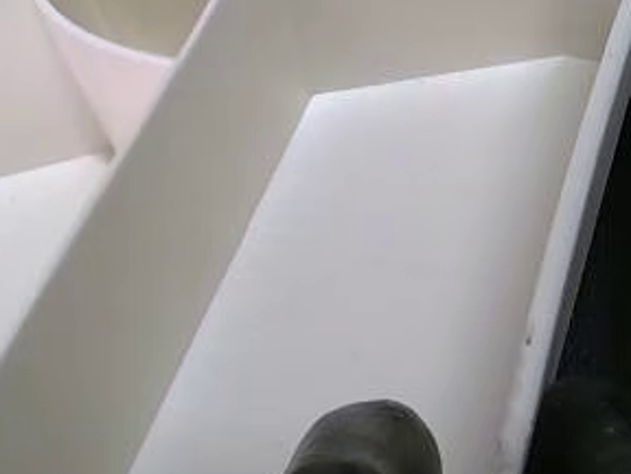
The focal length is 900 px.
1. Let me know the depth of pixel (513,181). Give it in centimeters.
16.2
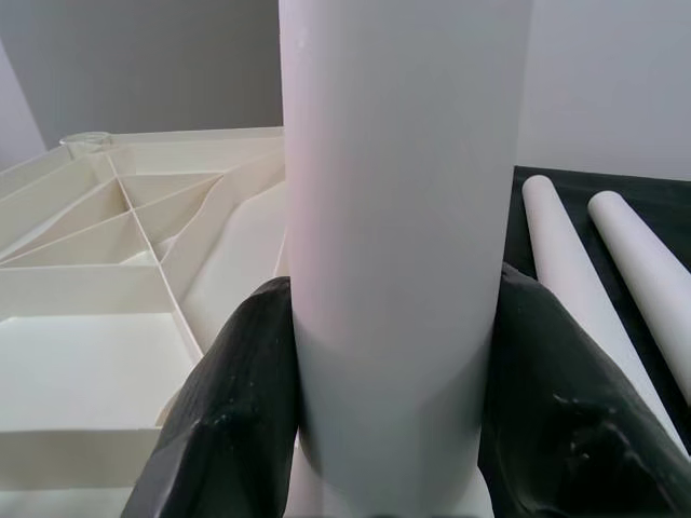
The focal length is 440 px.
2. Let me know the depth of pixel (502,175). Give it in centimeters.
6.2
